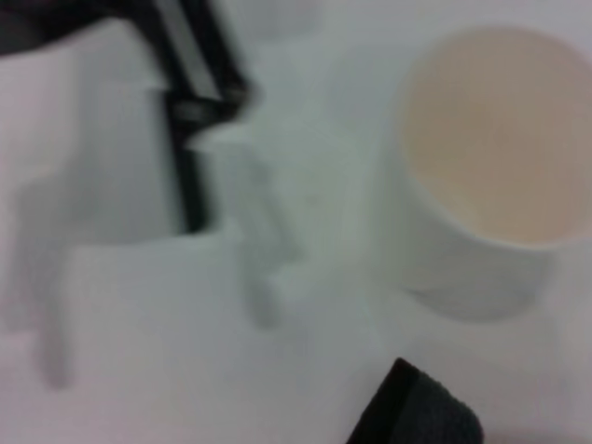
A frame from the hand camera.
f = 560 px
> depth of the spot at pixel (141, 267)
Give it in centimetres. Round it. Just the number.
23
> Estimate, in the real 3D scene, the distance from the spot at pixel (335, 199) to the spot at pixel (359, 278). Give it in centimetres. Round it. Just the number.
4
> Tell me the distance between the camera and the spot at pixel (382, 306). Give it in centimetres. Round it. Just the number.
24
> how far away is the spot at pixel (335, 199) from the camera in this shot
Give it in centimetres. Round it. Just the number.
25
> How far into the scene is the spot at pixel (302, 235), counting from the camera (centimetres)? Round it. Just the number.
24
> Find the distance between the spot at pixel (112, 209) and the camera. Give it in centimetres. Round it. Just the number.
23
